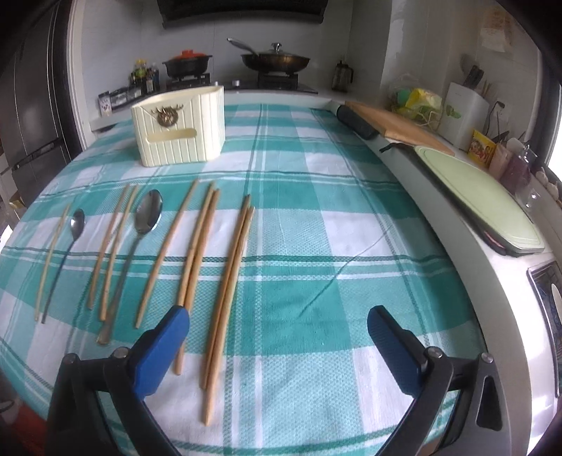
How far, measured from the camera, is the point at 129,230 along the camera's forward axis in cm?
23.0

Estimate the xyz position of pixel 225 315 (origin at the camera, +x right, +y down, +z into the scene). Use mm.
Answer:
(-43, 60, 167)

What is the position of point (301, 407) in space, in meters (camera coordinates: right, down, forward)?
(0.017, 0.119, 0.122)

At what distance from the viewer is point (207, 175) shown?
0.319 meters

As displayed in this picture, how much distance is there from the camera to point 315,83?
102.7cm

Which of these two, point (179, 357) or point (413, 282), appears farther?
point (413, 282)

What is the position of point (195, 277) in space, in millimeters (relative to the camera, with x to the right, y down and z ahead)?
(-78, 33, 192)

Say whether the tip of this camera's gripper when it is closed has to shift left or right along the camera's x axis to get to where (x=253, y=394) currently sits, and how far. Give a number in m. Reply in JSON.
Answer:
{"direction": "left", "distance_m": 0.018}

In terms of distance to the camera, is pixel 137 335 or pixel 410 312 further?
pixel 410 312

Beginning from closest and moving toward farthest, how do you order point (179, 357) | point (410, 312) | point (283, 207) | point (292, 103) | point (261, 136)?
point (179, 357) < point (410, 312) < point (283, 207) < point (261, 136) < point (292, 103)

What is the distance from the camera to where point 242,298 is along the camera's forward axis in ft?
0.608

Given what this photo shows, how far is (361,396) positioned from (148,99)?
0.552 metres

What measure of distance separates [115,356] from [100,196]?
13.87 inches

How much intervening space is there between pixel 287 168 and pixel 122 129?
0.671 m

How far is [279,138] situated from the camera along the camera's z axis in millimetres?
441

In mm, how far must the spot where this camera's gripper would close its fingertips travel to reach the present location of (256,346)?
55

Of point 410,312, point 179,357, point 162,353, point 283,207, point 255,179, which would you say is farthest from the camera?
point 255,179

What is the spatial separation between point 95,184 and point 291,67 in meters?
0.872

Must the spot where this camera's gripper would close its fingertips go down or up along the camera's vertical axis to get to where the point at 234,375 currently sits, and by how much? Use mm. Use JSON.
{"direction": "down", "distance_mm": 62}

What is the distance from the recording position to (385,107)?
0.709m

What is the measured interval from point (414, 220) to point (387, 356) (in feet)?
0.864

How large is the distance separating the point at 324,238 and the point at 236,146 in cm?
28.5

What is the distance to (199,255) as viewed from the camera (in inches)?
8.23

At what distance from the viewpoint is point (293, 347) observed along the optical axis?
15.6 centimetres

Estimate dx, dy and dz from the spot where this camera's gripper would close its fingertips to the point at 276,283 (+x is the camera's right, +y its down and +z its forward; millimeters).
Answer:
(-2, 1, 69)

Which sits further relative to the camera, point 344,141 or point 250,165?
point 344,141

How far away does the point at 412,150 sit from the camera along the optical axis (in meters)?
0.291
